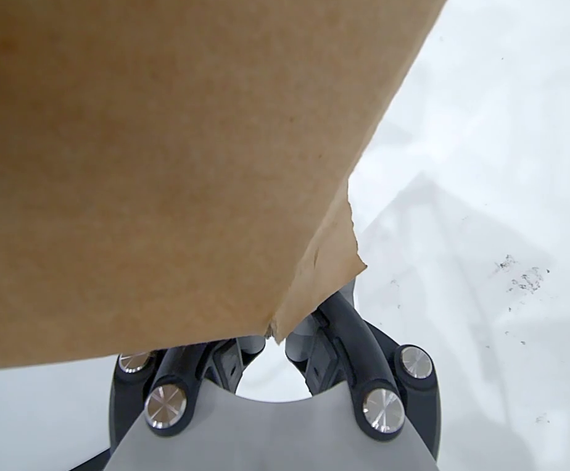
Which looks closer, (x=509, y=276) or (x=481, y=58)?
(x=509, y=276)

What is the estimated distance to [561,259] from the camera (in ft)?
0.525

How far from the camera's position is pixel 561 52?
6.60 inches

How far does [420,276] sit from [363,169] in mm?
93

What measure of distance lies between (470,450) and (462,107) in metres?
0.218

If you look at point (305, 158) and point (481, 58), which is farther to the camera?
point (481, 58)

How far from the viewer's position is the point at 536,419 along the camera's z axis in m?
0.157

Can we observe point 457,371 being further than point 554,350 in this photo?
Yes

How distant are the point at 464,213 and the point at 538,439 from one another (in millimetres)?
130

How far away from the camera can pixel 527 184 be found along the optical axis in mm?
173

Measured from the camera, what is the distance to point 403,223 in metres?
0.213

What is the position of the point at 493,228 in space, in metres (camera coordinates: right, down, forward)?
(0.130, -0.004, 0.181)

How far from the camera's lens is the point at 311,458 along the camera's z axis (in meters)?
0.055

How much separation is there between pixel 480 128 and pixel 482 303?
0.116m

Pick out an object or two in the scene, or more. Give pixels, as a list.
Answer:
- carton (155,105)

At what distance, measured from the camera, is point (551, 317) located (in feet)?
0.524

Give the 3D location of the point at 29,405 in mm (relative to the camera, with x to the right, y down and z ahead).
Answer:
(-235, 155, 271)

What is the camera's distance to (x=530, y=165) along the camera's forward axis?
0.568 ft
